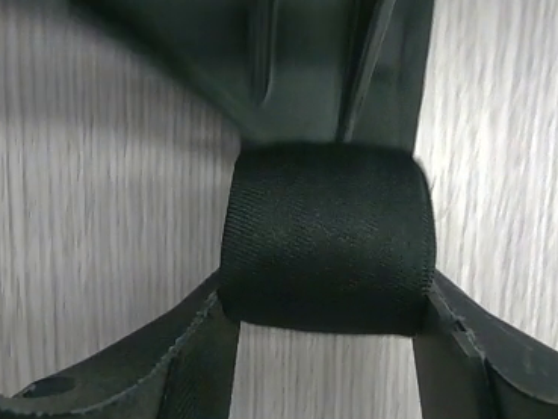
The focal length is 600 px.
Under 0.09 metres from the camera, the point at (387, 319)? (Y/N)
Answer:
N
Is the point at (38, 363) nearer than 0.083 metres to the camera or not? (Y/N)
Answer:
N
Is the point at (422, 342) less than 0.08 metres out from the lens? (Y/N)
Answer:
N
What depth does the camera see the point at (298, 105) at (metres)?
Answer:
0.140 metres
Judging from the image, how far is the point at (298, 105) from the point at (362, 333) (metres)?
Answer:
0.055 metres
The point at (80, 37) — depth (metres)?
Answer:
0.171 metres
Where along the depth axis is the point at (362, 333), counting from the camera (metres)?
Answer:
0.135 metres
